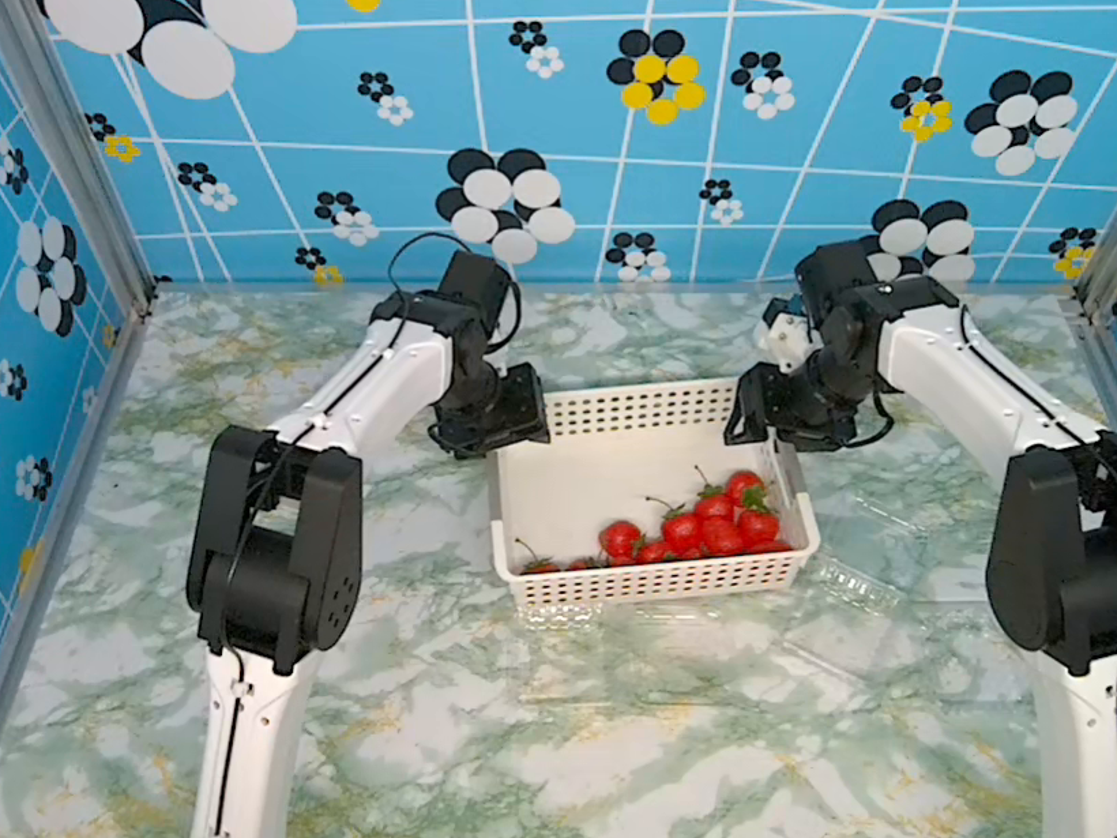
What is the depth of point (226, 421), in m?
1.107
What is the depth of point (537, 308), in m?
1.211
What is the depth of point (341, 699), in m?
0.911
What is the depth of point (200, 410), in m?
1.118
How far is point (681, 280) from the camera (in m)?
1.263
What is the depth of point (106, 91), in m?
1.049
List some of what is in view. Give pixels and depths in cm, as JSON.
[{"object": "white perforated plastic basket", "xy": [632, 492], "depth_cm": 104.6}, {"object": "red strawberry cluster", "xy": [713, 528], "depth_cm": 97.5}, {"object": "red strawberry", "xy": [620, 538], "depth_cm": 97.5}, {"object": "red strawberry", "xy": [758, 530], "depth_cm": 98.5}]
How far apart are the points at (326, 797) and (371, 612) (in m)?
0.172
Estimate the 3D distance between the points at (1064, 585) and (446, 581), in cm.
56.9
